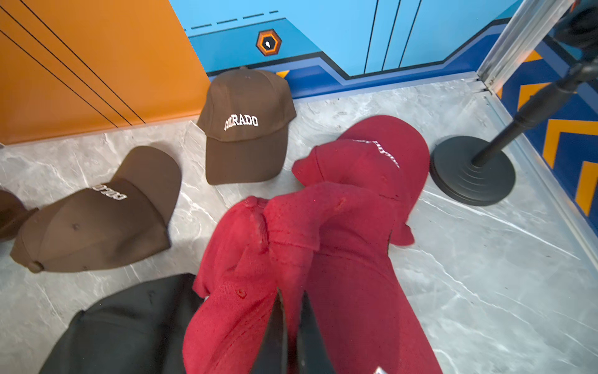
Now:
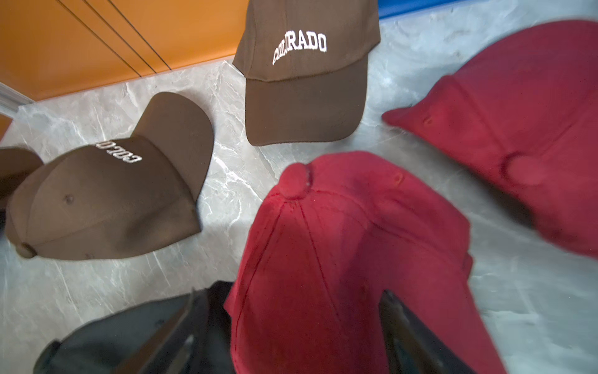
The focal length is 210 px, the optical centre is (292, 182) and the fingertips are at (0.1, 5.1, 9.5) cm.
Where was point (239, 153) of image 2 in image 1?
[200, 189]
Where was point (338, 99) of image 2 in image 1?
[267, 154]
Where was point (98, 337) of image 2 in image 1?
[112, 304]
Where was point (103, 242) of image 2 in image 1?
[98, 256]
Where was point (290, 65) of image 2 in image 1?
[235, 133]
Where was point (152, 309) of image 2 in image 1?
[145, 285]
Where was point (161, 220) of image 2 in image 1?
[140, 240]
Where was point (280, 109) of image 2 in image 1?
[229, 161]
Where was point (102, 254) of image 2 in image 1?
[95, 266]
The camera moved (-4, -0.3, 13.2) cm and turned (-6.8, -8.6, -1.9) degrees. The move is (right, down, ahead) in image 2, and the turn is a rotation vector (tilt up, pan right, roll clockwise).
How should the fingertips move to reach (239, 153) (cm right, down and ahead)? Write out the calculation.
Match in image 1: (200, 189)
Lens distortion: small
Without the rotation = (200, 189) rotated by (6.8, 8.6, 1.9) degrees = (235, 162)
Shift in y = 162 - 153 = 9 px, too small to triangulate
Estimated depth ≈ 27.7 cm
Right of the camera ≈ -7.1 cm
Down from the camera ≈ -3.6 cm
Offset = (right, down, depth) - fingertips = (-7.1, -3.6, 27.7) - (0.1, 5.1, 9.5) = (-7.2, -8.7, 18.2) cm
If I closed now, would that point be between the fingertips? no
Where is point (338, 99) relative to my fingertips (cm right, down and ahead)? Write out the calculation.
Match in image 1: (267, 154)
Lens distortion: small
Without the rotation = (267, 154) rotated by (6.8, 8.6, 1.9) degrees = (300, 128)
Shift in x = 300 - 338 = -38 px
Pixels from centre = 300 - 292 = 8 px
Depth = (focal length · move right - pixels from centre · move ahead) / shift = (210 · (-4) - 8 · 13.2) / (-38) = (-840 - 105.6) / (-38) = -945.6 / (-38) = 24.9 cm
Right of the camera ≈ 5.5 cm
Down from the camera ≈ -9.2 cm
Offset = (right, down, depth) - fingertips = (5.5, -9.2, 24.9) - (0.1, 5.1, 9.5) = (5.4, -14.3, 15.4) cm
If I closed now, would that point be between the fingertips? no
